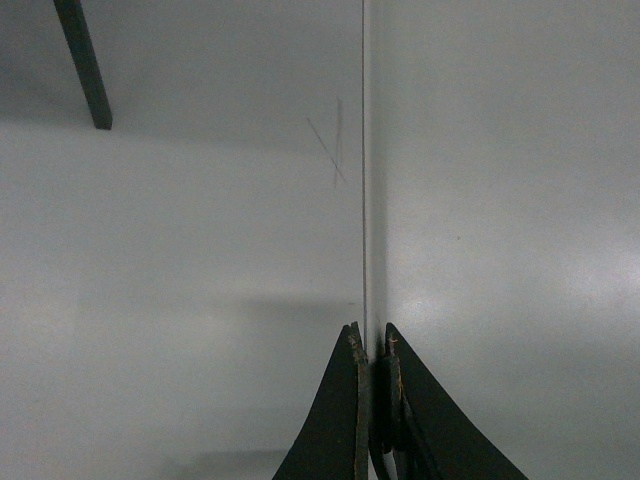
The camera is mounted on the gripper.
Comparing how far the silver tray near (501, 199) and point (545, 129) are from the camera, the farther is point (545, 129).
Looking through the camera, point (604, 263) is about 13.2 centimeters away.
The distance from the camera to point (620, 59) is 22.6 centimeters.
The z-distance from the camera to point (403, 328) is 11.1 centimeters.
